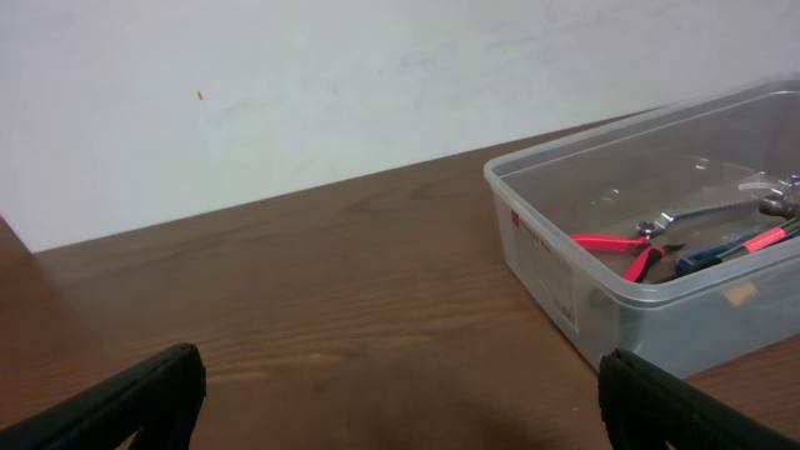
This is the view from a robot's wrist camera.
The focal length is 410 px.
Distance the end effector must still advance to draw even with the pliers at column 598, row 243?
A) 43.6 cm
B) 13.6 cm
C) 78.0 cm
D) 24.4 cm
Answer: D
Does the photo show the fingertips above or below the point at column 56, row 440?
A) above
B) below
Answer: A
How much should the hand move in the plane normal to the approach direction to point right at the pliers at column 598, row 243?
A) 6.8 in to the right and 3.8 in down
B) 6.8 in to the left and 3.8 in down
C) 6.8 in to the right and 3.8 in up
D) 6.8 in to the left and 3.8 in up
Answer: A
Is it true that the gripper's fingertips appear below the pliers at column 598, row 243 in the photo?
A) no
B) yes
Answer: B
